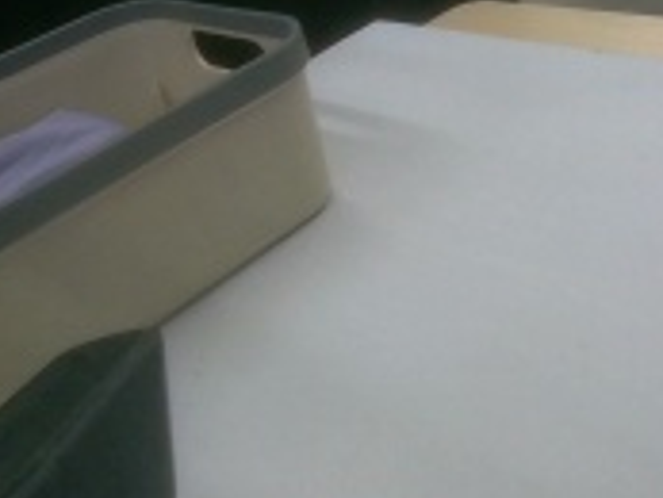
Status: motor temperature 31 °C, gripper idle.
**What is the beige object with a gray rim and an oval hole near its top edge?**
It is an open storage bin with a handle hole.

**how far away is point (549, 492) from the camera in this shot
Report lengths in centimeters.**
25.4cm

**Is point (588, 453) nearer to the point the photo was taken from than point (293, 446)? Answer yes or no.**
yes

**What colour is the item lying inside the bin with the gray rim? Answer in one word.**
Purple

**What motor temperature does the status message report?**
The motor temperature is reported as 31 °C.

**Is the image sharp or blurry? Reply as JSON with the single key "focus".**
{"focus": "blurry"}

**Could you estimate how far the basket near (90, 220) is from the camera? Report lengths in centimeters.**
34.9cm

